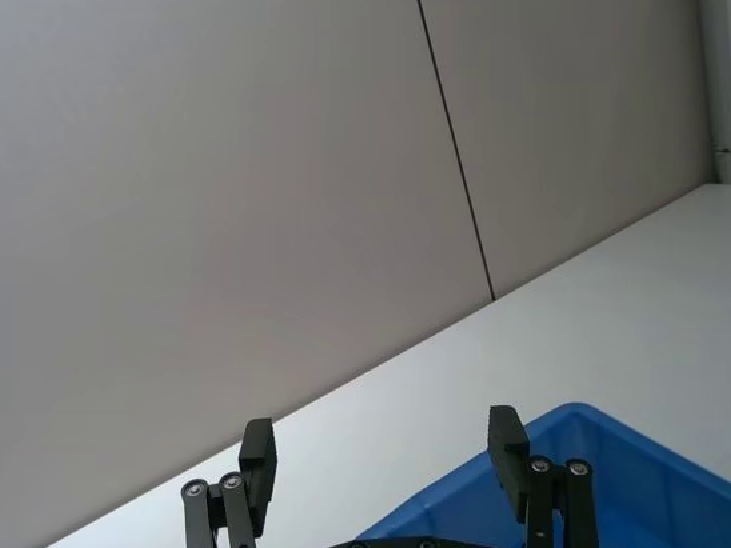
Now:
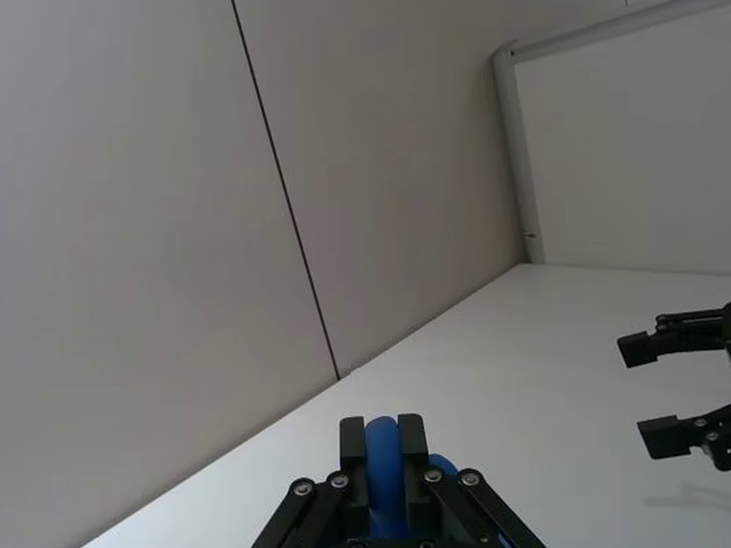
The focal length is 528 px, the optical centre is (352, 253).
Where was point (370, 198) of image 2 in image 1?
[535, 108]
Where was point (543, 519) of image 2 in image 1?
[726, 455]
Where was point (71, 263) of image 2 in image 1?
[246, 174]
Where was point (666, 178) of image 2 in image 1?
out of view
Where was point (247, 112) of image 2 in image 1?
[407, 19]
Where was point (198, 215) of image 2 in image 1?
[358, 128]
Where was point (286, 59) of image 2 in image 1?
out of view
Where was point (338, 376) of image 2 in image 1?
[492, 296]
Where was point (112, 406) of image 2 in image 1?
[283, 307]
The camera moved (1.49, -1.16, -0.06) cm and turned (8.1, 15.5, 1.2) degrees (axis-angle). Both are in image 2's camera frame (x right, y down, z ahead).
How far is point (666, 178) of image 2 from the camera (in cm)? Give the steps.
Same point in image 1: out of view, so can't triangulate
Estimated depth ≈ 69.6 cm
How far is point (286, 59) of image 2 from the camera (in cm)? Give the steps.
Same point in image 1: out of view, so can't triangulate
Estimated depth ≈ 59.8 cm
